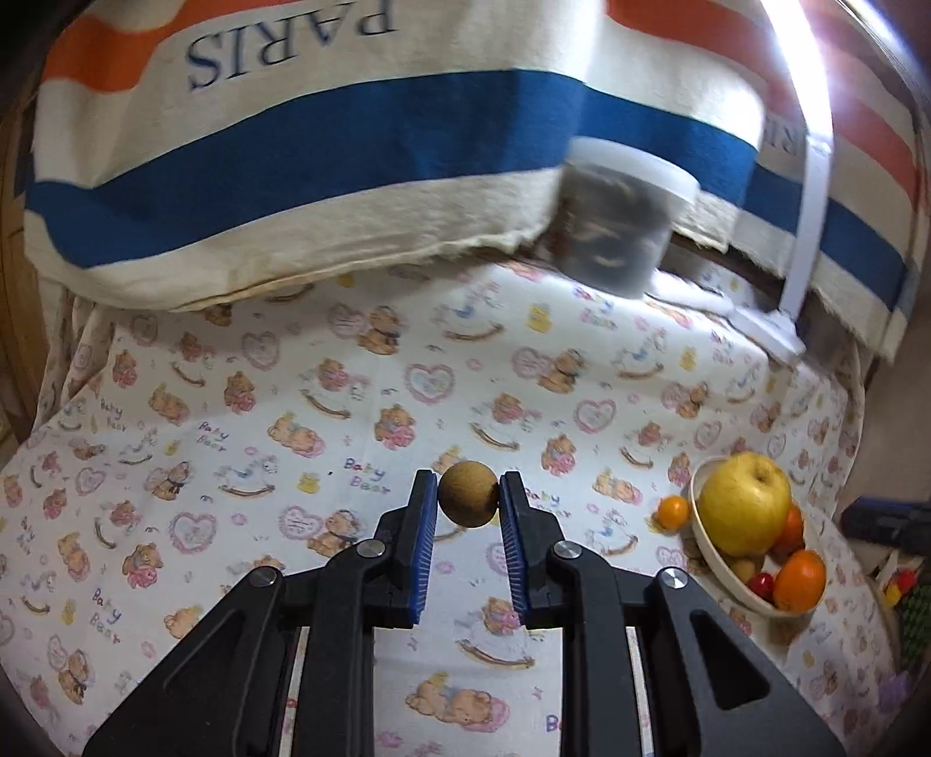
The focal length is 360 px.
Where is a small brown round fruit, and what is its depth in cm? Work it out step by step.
Location: (469, 494)
Opposite edges: (468, 460), (468, 528)
Size in the image = 528 − 460 = 68 px
Physical size ≈ 2.4 cm
Distance = focal length × physical size / size in the image = 360 × 2.4 / 68 = 12.7 cm
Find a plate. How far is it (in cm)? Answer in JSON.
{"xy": [722, 574], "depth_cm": 18.1}
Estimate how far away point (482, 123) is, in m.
0.15
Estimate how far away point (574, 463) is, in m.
0.28
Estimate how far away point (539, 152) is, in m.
0.17
